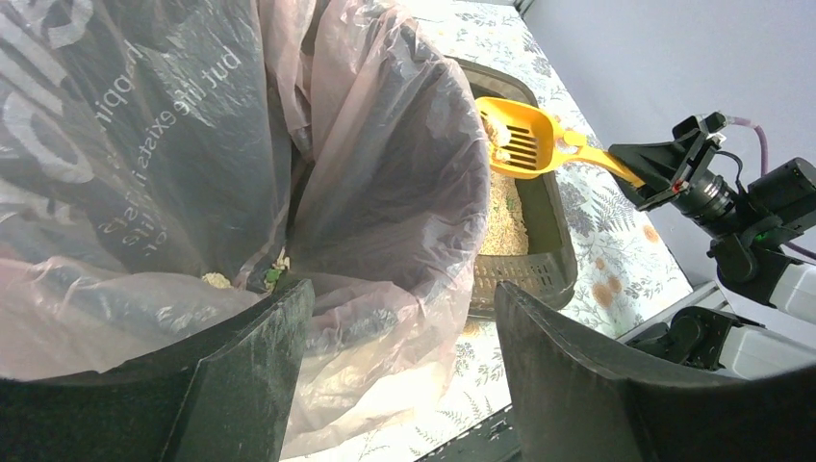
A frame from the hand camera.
Suppose a robot must pull the bag at (165, 95), not push it, so it lines up with the image centre. Which side of the bag at (165, 95) should the gripper hold, left or right?
right
If the camera pans left, does the bag at (165, 95) leave the frame earlier or later than whatever is at the centre right now?
later
If the yellow scoop at (531, 156) were shoved to the left across the picture, would it head toward the middle or the edge?
the middle
